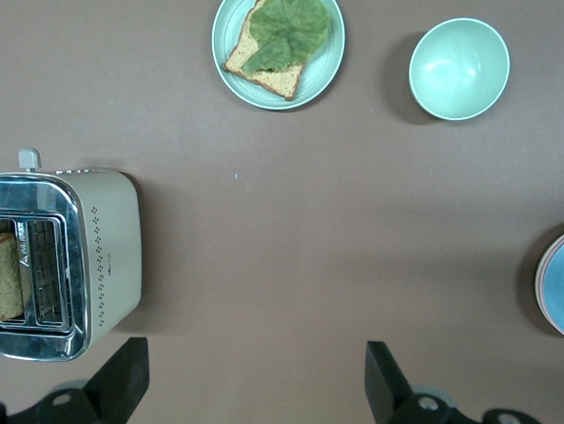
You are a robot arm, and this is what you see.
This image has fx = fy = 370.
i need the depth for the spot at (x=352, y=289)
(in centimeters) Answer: About 61.8 centimeters.
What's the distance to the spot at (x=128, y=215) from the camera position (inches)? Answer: About 22.7 inches.
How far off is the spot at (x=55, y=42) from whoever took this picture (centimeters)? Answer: About 60.0 centimeters.
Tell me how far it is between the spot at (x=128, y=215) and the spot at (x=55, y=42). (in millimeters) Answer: About 310 millimeters.
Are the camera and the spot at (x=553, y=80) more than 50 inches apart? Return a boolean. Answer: False
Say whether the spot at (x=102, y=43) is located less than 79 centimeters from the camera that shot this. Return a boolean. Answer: True
